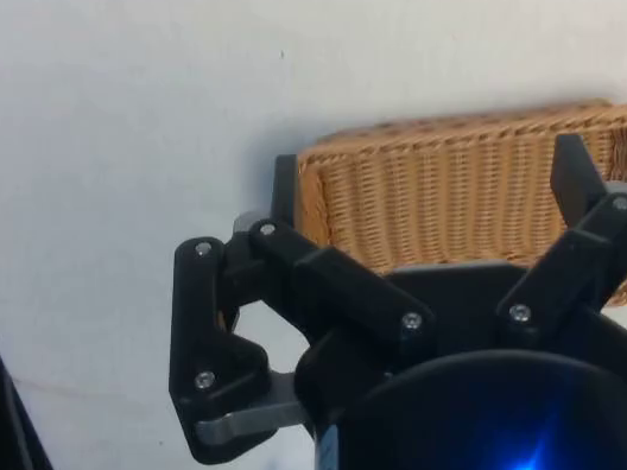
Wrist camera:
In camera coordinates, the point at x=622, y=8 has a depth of 52 centimetres.
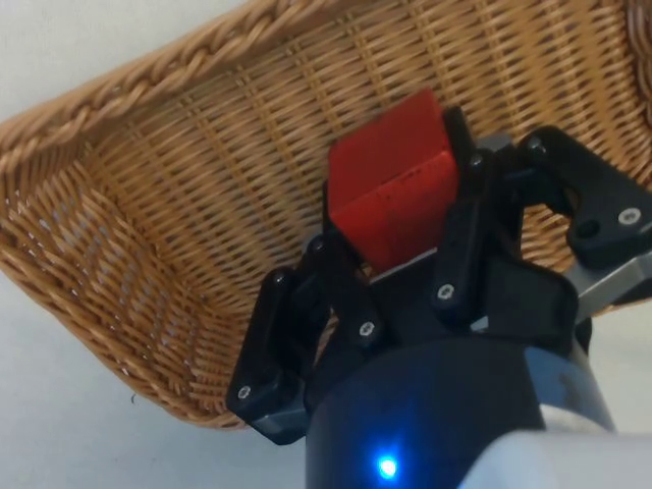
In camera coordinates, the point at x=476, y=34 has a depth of 26 centimetres.
